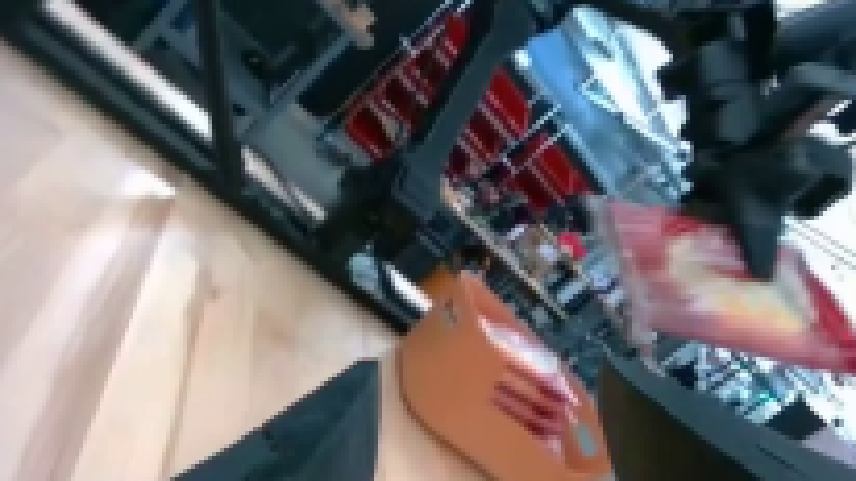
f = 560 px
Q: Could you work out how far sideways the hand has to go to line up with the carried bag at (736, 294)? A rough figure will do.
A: Right by 16 cm
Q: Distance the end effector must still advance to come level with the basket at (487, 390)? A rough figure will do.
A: 37 cm
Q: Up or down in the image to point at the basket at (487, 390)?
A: Down
